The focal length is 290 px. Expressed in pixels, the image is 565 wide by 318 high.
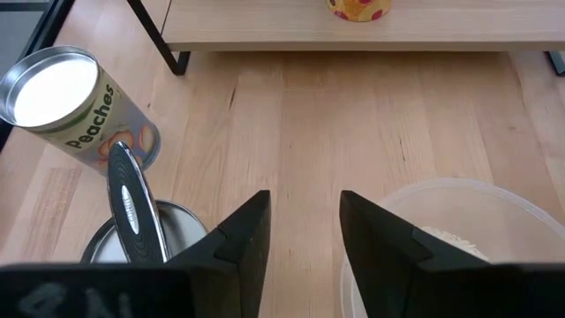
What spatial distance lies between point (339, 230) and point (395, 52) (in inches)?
8.01

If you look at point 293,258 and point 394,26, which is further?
point 394,26

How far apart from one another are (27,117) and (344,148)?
9.39 inches

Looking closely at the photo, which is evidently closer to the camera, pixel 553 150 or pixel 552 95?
pixel 553 150

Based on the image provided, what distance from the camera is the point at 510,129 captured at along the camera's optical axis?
0.263 meters

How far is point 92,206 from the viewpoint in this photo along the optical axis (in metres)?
0.255

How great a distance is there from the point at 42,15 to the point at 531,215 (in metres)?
0.552

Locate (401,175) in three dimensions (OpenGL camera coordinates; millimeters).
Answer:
(104, -14, -251)

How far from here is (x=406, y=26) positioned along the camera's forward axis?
26.4 cm

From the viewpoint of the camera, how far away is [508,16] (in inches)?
10.36

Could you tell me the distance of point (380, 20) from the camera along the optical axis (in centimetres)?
26.9

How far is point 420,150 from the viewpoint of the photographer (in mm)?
260

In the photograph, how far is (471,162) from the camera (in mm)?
253

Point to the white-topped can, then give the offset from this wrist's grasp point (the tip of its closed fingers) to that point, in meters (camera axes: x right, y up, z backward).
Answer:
[76,111], offset (-0.145, 0.049, -0.074)

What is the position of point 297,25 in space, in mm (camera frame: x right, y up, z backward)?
(14, 128, -272)

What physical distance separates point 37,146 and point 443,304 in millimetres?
364

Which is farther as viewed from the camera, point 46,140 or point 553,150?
point 553,150

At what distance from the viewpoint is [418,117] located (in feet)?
0.898
